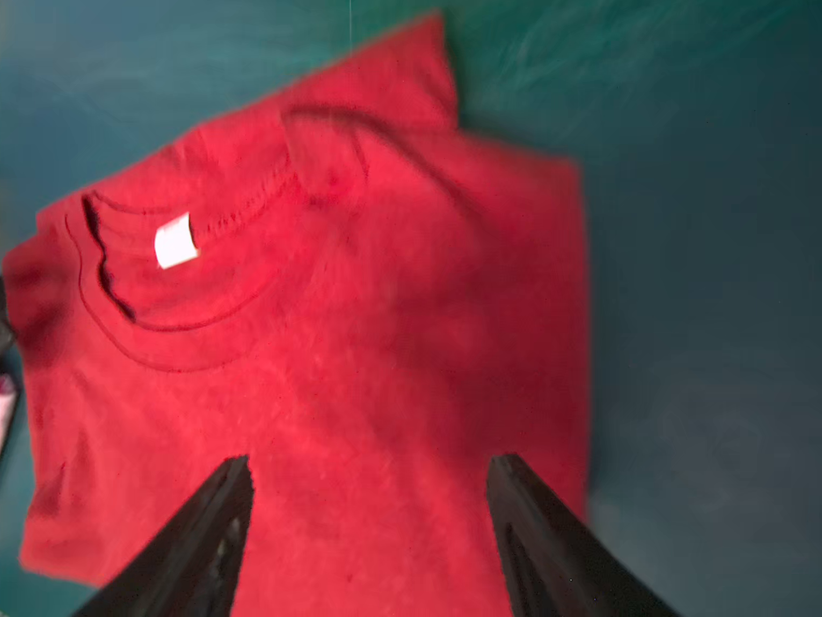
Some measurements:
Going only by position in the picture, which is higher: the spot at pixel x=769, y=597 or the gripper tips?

the gripper tips

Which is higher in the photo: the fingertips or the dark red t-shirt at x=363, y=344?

the dark red t-shirt at x=363, y=344

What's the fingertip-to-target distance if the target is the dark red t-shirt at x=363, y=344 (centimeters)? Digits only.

5.9

